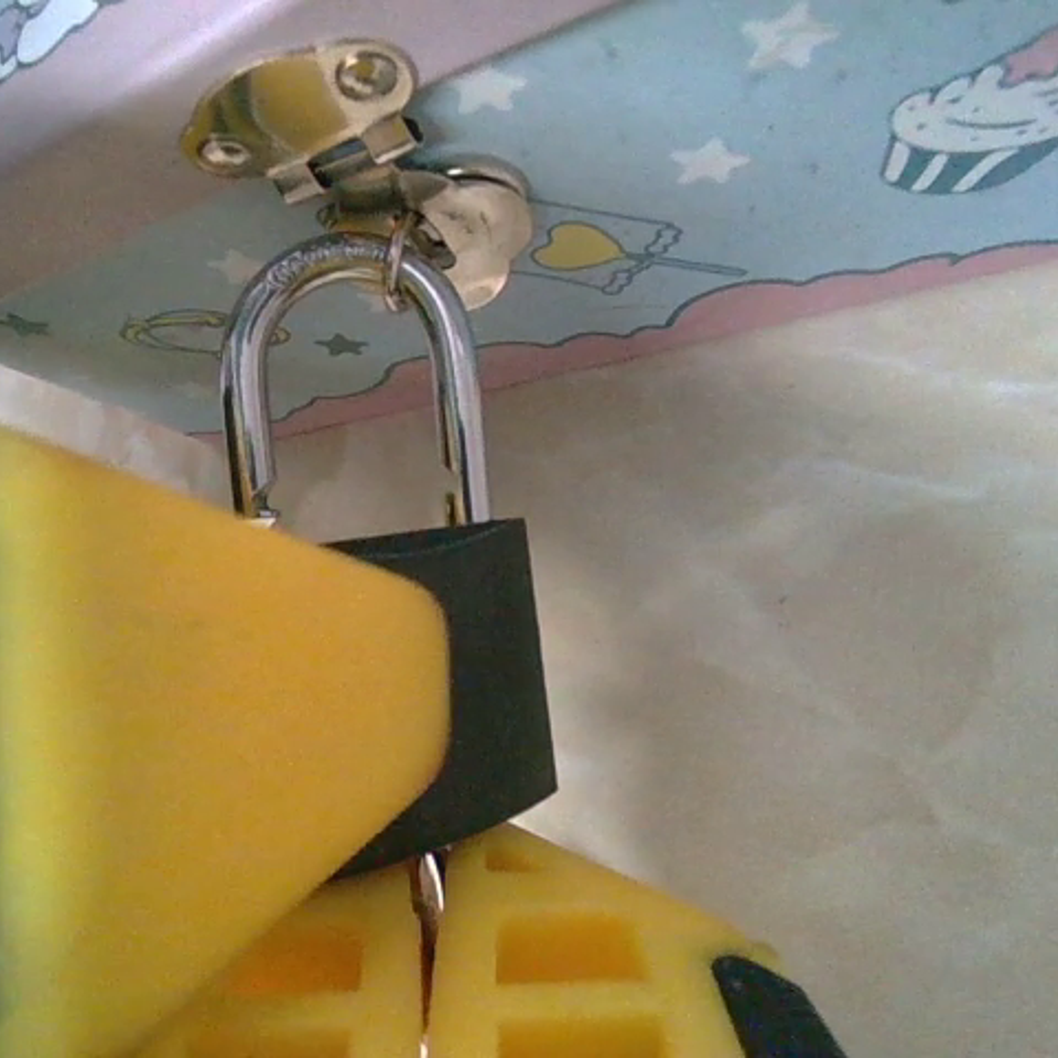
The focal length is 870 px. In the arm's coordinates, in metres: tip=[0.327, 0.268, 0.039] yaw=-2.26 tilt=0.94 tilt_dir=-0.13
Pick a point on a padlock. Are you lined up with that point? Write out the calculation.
Padlock: at (470, 563)
Where the gripper would land if it went straight down: (537, 853)
Offset right in the image ≈ 0.017 m, ignoring height (the point only appears left of the landing spot because of the viewpoint)
Offset up in the image ≈ 0.028 m
Image right, in the arm's axes = (cos(yaw), sin(yaw)) = (cos(-2.26), sin(-2.26)) = (-0.636, -0.772)
Image up, in the arm's axes = (-sin(yaw), cos(yaw)) = (0.772, -0.636)
Move = offset right * image right + offset up * image up = 0.017 * (-0.636, -0.772) + 0.028 * (0.772, -0.636) = (0.011, -0.031) m
Target = tip + move = (0.327, 0.268) + (0.011, -0.031) = (0.338, 0.237) m
Length of the move = sqrt(0.011^2 + (-0.031)^2) = 0.033 m
Lined up (within 0.02 m)? 0.033 >= 0.02, so no
